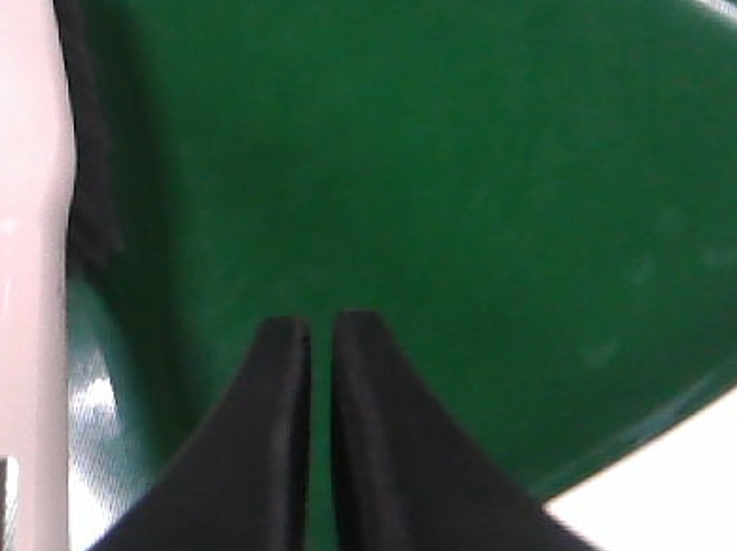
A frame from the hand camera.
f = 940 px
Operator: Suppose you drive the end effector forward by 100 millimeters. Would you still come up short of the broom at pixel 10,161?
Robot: Yes.
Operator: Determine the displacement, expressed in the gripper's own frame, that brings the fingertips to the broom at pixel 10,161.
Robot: Left: 9.0 centimeters, down: 3.5 centimeters and forward: 16.4 centimeters.
